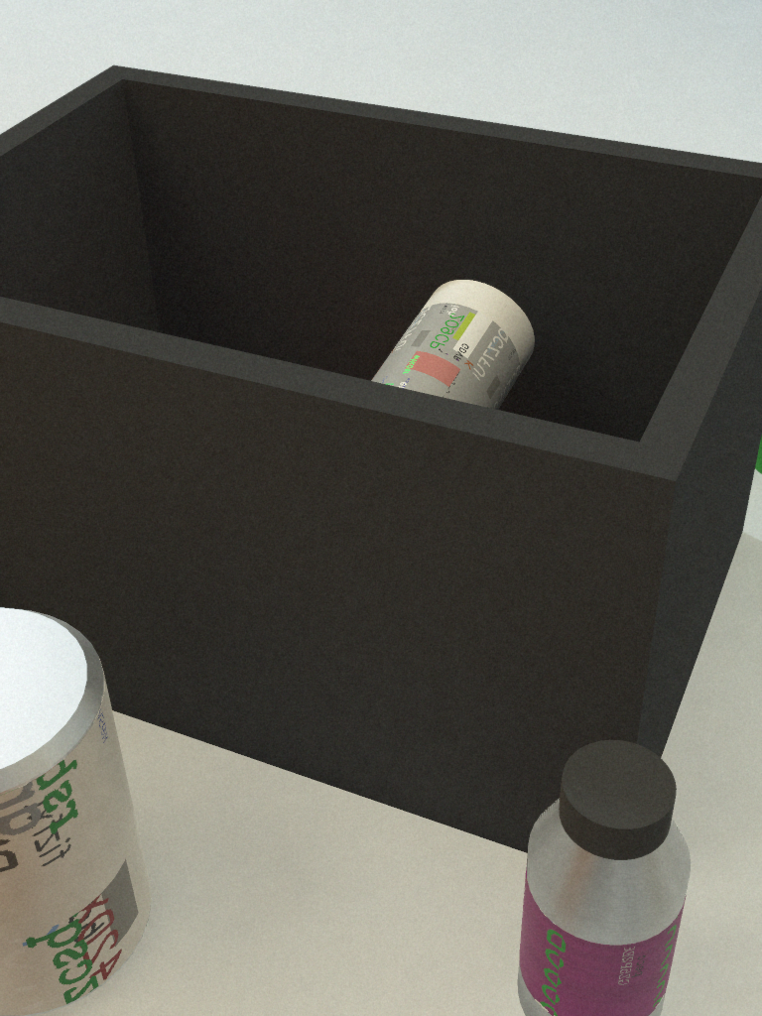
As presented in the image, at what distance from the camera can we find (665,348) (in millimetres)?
528

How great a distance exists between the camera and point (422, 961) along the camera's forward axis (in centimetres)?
41.8

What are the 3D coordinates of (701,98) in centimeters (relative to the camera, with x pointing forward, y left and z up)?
(97.0, -23.8, 30.3)

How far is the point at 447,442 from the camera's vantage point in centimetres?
35.7

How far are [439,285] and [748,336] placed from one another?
176 mm

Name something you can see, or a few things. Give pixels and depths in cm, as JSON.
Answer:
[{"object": "bottle", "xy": [603, 888], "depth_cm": 34.7}]

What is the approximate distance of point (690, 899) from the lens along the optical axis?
43.4cm

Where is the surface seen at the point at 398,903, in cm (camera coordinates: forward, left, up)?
(43.5, -0.6, -13.1)

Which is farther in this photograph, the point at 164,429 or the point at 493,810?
the point at 493,810

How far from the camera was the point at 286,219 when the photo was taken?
22.36 inches

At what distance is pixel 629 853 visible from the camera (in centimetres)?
34.2

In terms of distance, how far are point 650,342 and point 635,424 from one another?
0.04 m

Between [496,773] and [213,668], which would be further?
[213,668]

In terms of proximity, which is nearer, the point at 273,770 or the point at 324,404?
the point at 324,404

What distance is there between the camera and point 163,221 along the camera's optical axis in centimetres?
59.7

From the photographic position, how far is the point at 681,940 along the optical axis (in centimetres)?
42.2

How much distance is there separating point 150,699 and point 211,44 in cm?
75.1

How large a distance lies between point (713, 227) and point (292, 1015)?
314 millimetres
